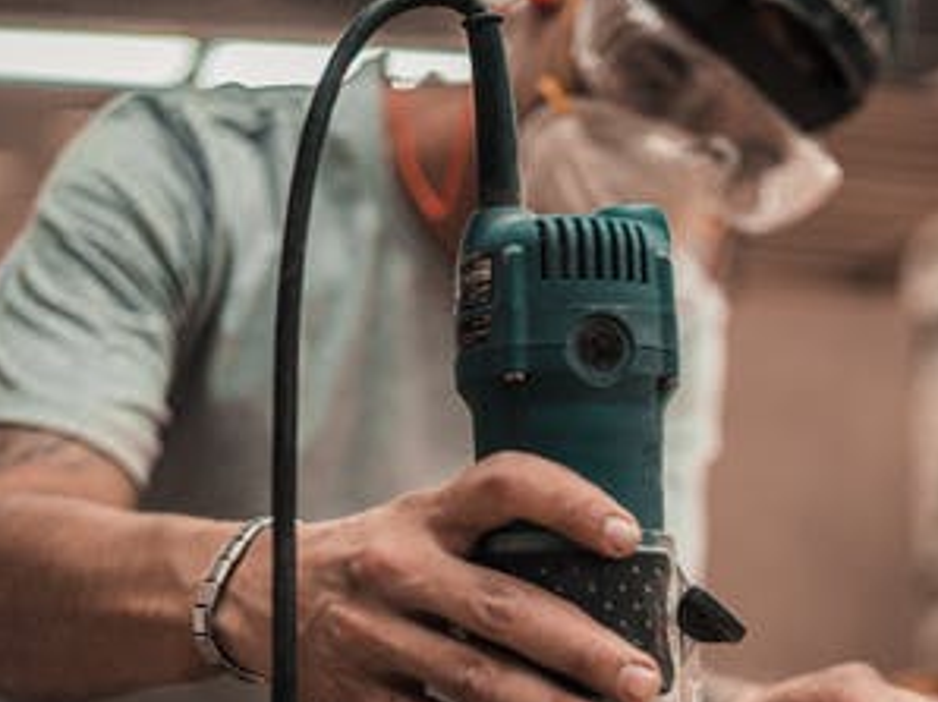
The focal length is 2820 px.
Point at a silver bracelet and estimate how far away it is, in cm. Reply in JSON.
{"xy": [215, 599], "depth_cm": 94.1}
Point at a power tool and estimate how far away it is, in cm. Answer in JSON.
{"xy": [602, 426], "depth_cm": 89.7}
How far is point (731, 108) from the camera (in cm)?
124.0
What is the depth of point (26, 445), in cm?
101.7
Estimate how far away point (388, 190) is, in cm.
113.7
